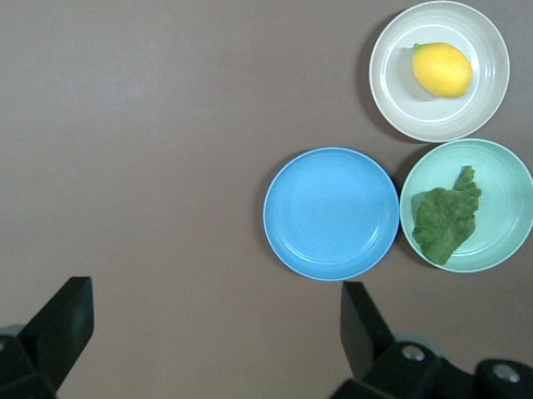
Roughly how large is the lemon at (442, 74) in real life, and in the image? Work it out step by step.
True span ≈ 7.1 cm
Edges: (442, 43), (442, 96)
Span in the image = 96 − 43 = 53 px
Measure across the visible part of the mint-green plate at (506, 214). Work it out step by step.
True span ≈ 19.8 cm
Edges: (468, 138), (468, 271)
Span in the image = 271 − 138 = 133 px
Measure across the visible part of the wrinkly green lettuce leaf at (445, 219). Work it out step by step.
True span ≈ 10.9 cm
Edges: (414, 239), (477, 200)
Span in the image = √((477 − 414)² + (239 − 200)²) = 74 px
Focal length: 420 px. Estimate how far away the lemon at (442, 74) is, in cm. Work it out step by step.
Distance from the camera = focal length × true span ÷ span in the image = 420 × 7.1 ÷ 53 = 56.3 cm
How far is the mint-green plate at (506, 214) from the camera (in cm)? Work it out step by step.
Distance from the camera = focal length × true span ÷ span in the image = 420 × 19.8 ÷ 133 = 62.5 cm
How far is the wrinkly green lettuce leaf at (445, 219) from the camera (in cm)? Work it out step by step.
Distance from the camera = focal length × true span ÷ span in the image = 420 × 10.9 ÷ 74 = 61.9 cm
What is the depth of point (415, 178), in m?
0.618
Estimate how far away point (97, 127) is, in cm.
63.2
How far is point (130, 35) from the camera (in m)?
0.621
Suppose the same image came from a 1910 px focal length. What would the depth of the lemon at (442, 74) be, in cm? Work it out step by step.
Distance from the camera = focal length × true span ÷ span in the image = 1910 × 7.1 ÷ 53 = 255.9 cm
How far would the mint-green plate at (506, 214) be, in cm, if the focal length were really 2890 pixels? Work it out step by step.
Distance from the camera = focal length × true span ÷ span in the image = 2890 × 19.8 ÷ 133 = 430.2 cm
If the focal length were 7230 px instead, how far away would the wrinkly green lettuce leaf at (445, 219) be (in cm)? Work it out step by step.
Distance from the camera = focal length × true span ÷ span in the image = 7230 × 10.9 ÷ 74 = 1065.0 cm
